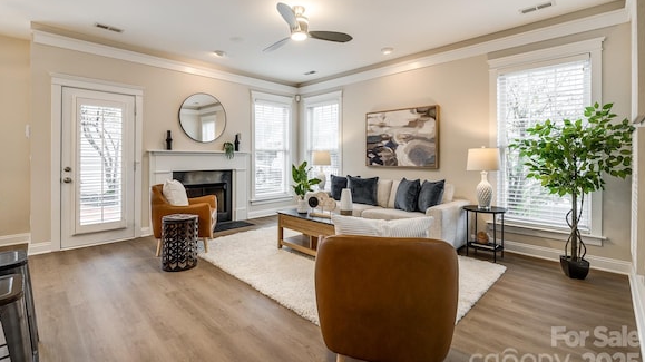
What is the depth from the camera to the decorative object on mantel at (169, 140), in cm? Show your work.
Edge pixels: (169, 129), (169, 150)
True size across the line of sight ~ 34.4 cm
Apparent size = 150 - 129 = 21 px
Focal length ~ 320 px
Depth = focal length * true size / apparent size = 320 * 34.4 / 21 = 524.2 cm
